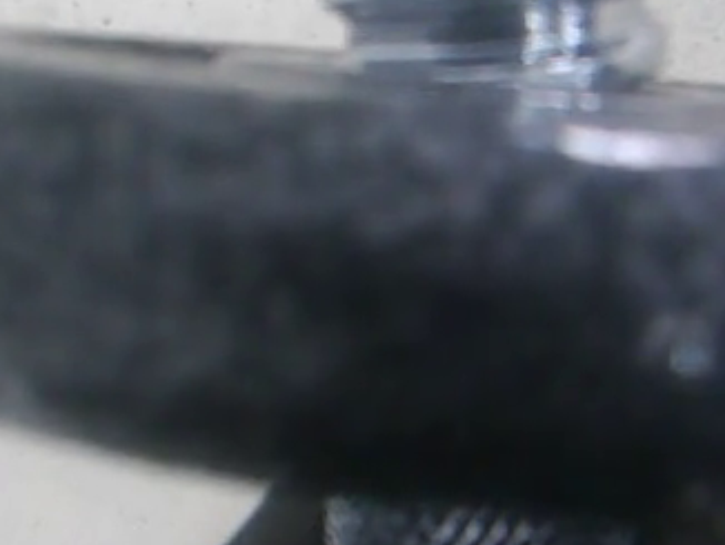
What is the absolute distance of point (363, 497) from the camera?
98 millimetres

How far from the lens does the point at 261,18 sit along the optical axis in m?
0.206

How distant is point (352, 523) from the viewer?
3.84 inches

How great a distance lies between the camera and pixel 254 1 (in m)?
0.207

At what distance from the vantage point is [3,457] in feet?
0.770

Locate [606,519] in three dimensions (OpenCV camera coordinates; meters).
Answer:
(0.021, 0.022, 0.095)

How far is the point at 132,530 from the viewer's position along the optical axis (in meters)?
0.215

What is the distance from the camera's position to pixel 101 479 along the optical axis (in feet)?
0.722

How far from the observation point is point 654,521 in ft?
0.322

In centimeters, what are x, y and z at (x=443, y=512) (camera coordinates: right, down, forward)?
(0.7, 2.1, 9.3)

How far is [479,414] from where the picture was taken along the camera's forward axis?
9.2 cm

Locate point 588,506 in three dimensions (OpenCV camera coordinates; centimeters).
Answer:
(2.0, 2.0, 9.4)
